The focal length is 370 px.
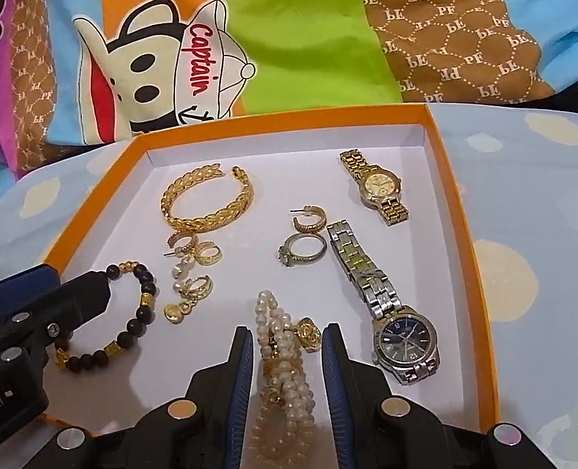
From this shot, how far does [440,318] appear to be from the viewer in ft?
0.459

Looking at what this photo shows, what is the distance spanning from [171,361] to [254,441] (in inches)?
2.14

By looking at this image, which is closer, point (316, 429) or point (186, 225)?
point (316, 429)

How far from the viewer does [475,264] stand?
0.393 feet

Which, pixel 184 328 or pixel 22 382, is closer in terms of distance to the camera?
pixel 22 382

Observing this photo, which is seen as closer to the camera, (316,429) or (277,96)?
(316,429)

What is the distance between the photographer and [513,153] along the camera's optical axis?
0.208 metres

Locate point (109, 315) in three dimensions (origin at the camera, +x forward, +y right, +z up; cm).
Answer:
(17.5, -9.4, -4.2)

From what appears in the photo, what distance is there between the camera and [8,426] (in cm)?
6.5

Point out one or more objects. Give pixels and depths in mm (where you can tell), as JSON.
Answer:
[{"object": "dark bead bracelet", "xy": [141, 312]}, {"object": "gold bangle", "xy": [207, 202]}, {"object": "silver watch", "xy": [380, 306], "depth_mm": 141}, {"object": "orange-rimmed white tray", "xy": [454, 284], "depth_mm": 148}, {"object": "pearl bracelet", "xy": [285, 384]}, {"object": "gold watch", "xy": [377, 184], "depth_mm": 195}]

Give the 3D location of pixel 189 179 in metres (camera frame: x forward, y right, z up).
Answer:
(0.241, -0.067, 0.037)

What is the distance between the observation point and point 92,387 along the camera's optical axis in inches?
5.72

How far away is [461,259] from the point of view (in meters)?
0.137

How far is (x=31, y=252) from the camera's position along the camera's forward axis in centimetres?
23.4

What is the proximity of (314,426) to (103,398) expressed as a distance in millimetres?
97

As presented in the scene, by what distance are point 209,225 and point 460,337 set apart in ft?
0.471

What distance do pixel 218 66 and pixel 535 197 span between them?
0.315 meters

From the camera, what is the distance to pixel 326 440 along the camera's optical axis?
0.113m
